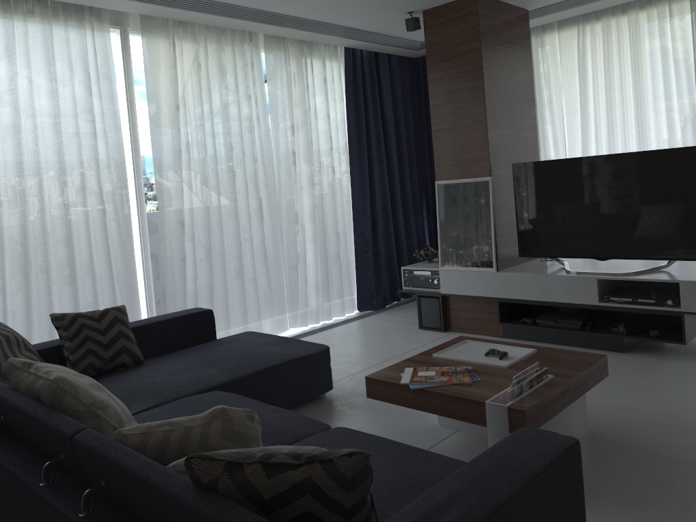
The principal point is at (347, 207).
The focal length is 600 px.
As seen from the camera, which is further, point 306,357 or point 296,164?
point 296,164

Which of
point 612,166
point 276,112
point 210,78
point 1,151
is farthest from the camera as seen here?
point 276,112

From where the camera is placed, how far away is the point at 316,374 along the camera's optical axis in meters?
3.43

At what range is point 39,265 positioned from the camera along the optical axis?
12.5ft

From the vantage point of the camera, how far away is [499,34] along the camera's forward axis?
15.1 ft

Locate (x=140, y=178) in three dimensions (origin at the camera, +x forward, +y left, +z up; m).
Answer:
(4.37, 1.51, 0.21)

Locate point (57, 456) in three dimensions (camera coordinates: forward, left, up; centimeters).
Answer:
(180, 87, -75)

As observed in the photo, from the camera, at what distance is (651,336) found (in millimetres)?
3745

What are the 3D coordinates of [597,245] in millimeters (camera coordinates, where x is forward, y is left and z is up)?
(4085, -1695, -260)

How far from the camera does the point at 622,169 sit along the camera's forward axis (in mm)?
3929

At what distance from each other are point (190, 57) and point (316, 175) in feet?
5.06

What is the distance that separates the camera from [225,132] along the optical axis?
4.75m

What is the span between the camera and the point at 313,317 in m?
5.39

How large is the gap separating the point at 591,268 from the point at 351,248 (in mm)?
2310

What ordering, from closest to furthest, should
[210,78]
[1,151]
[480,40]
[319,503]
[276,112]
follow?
[319,503] < [1,151] < [480,40] < [210,78] < [276,112]

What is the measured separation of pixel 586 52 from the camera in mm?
5364

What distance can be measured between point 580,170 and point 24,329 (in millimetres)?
3749

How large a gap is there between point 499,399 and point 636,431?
836 millimetres

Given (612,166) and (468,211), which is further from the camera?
(468,211)

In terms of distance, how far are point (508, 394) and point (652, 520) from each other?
608 millimetres

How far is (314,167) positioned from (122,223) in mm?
1881

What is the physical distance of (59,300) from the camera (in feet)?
12.8

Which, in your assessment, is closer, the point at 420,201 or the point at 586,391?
the point at 586,391
